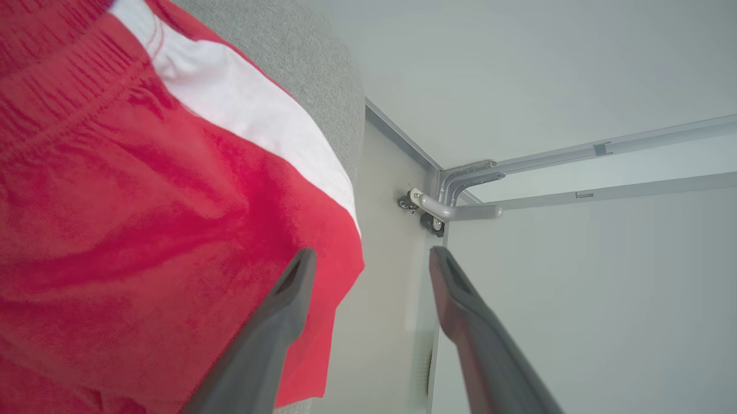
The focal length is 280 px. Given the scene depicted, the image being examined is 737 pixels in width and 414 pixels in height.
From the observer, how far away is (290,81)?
22.4 cm

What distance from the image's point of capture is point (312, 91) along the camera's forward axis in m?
0.243

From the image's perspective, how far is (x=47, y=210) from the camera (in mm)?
93
